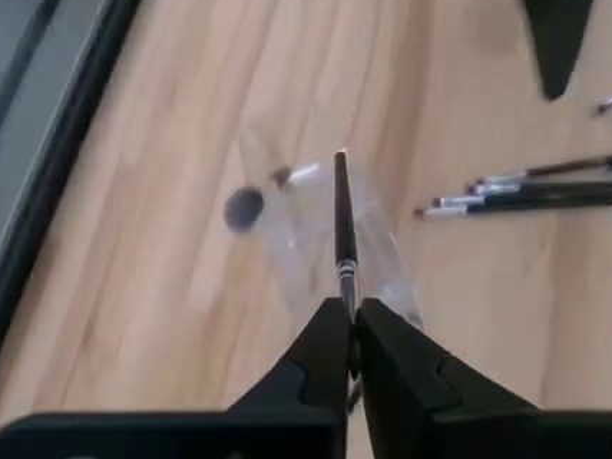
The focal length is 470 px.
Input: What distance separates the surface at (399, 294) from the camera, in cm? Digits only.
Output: 32.5
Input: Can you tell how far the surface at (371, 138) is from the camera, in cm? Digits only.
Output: 36.6
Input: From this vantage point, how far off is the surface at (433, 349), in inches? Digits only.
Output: 3.0
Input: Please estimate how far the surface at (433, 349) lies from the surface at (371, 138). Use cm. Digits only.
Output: 30.5
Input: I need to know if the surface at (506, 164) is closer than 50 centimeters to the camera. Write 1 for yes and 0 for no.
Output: 1
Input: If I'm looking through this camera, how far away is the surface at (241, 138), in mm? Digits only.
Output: 383
